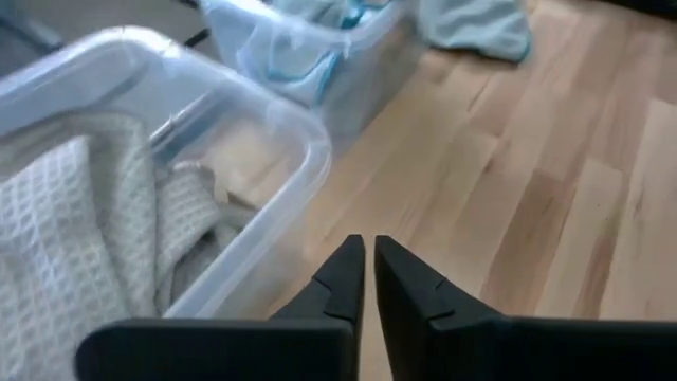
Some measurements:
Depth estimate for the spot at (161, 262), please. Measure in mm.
about 195 millimeters
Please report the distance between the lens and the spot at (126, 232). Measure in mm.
about 192 millimeters
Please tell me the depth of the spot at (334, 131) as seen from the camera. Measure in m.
about 0.353 meters
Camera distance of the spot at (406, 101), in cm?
about 40.7 centimeters
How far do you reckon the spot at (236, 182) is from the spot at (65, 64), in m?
about 0.133 meters
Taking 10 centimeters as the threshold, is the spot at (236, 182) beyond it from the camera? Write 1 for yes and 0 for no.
1
